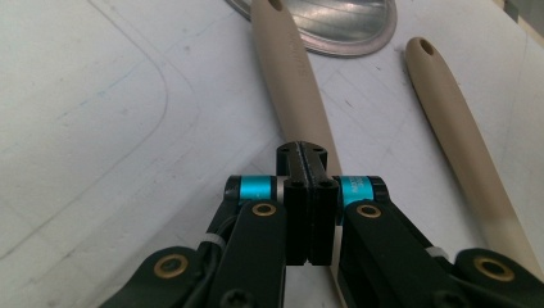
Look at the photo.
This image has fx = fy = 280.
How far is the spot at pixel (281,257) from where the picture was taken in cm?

About 5.4 centimetres.

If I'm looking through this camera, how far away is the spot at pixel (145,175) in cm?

About 9.8 centimetres.

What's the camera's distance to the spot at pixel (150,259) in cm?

About 5.7 centimetres.

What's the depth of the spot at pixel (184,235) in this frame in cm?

About 9.5 centimetres.

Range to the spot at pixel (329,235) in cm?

About 7.5 centimetres.

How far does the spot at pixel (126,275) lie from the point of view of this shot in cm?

About 8.5 centimetres.

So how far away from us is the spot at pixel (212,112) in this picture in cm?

About 11.7 centimetres.

